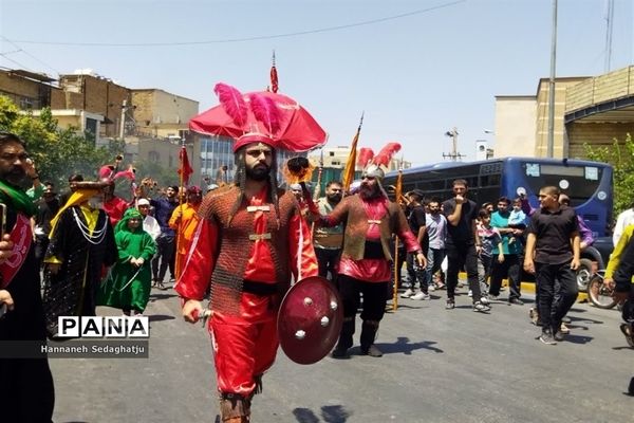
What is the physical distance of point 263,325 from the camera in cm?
409

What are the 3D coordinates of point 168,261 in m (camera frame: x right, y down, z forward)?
(-2.85, 0.96, 12.88)

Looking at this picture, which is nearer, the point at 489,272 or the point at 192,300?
the point at 192,300

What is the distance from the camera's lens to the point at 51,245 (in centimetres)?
657

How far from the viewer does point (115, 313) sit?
9391 millimetres

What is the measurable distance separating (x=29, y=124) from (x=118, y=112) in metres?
35.2

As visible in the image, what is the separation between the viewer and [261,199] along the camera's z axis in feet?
13.7

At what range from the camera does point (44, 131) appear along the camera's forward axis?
1465 inches

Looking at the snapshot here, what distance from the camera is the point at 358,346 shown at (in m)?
7.63

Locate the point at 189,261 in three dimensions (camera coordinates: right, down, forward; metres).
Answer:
(-0.78, 0.31, 4.13)

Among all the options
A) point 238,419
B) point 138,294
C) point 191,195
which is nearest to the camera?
point 238,419

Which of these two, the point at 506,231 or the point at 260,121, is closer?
the point at 260,121

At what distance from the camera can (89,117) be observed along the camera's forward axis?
2202 inches

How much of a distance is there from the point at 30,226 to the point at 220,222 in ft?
3.70

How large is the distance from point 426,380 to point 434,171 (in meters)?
15.3

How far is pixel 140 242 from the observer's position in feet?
27.6

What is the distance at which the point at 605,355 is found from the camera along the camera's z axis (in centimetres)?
746

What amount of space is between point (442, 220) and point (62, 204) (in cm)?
761

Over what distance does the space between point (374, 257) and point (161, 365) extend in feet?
7.83

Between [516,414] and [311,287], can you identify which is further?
[516,414]

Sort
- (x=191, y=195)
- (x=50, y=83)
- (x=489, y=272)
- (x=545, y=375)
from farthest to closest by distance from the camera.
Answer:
(x=50, y=83) > (x=489, y=272) > (x=191, y=195) > (x=545, y=375)

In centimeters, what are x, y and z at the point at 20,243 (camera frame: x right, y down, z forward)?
(-170, 18, 385)

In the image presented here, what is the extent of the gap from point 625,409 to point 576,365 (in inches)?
61.8
